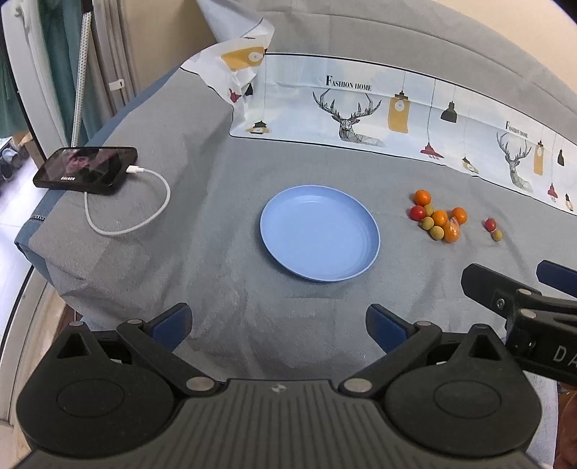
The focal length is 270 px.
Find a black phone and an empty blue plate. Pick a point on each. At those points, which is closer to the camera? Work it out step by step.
Black phone: pixel (86, 170), depth ~ 26.3 cm
Empty blue plate: pixel (320, 232), depth ~ 44.6 cm
Depths: 26.3 < 44.6
Closer: black phone
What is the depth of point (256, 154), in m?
0.573
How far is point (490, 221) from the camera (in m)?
0.480
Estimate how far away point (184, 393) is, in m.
0.055
